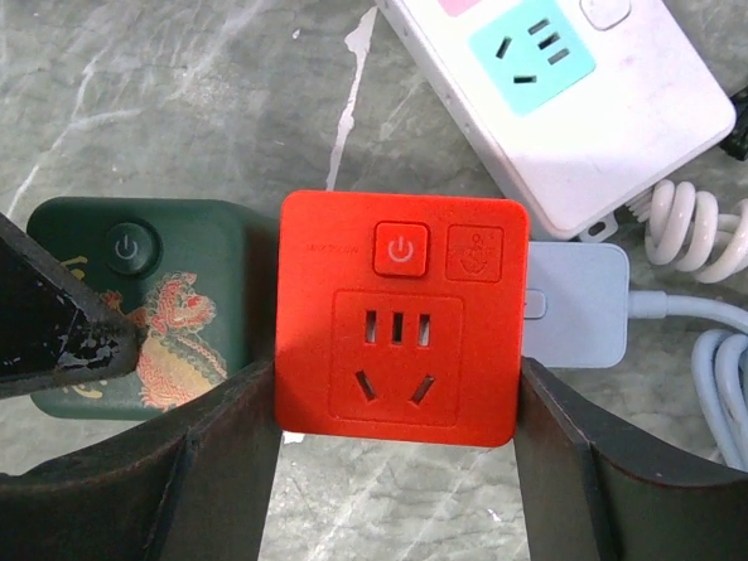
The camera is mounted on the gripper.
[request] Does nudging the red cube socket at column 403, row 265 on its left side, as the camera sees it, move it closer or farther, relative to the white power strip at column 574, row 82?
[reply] closer
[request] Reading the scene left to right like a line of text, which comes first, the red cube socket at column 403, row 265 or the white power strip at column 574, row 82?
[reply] the red cube socket
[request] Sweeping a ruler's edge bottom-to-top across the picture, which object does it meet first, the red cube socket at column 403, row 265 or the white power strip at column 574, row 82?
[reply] the red cube socket
